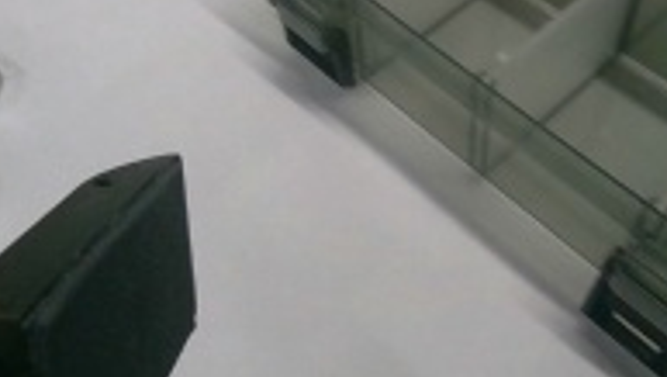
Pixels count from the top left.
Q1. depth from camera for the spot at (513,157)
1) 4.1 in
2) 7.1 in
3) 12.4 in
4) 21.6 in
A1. 2)

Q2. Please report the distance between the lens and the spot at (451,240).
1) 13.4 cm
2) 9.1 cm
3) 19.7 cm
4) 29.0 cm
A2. 3)

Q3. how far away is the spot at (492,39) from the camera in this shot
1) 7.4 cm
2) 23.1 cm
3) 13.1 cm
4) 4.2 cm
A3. 2)

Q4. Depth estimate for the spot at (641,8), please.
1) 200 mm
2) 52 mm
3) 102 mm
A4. 1)

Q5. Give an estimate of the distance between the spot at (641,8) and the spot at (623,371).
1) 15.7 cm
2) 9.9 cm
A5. 2)

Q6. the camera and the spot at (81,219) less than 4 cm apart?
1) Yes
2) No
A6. 2)

